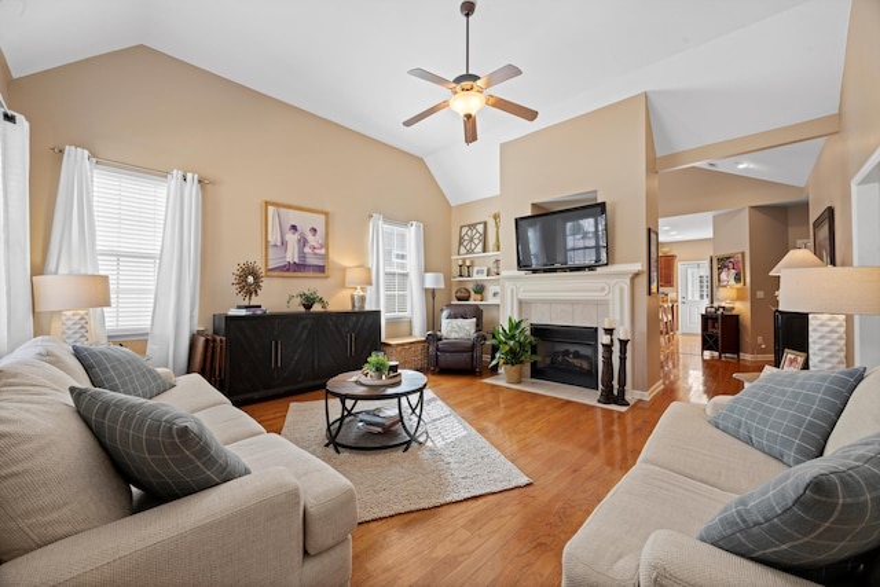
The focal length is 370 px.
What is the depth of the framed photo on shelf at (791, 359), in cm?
239.1
